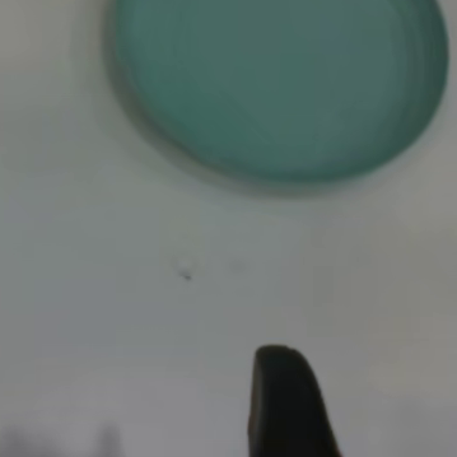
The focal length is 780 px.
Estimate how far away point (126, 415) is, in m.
0.397
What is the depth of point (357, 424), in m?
0.413
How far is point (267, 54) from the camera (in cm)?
47.0
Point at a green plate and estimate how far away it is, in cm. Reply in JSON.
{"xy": [283, 42], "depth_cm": 47.4}
